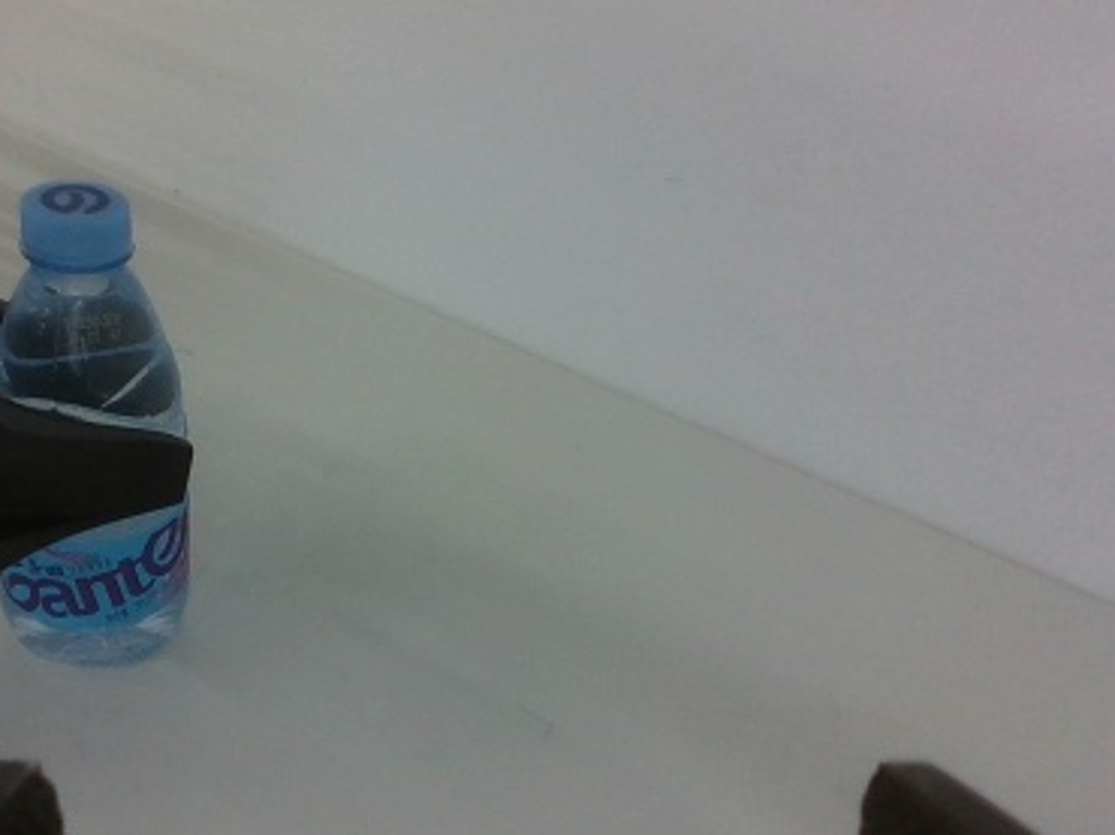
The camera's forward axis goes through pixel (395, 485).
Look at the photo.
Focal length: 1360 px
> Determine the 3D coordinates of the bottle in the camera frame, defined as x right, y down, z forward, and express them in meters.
(-0.091, -0.038, 0.399)
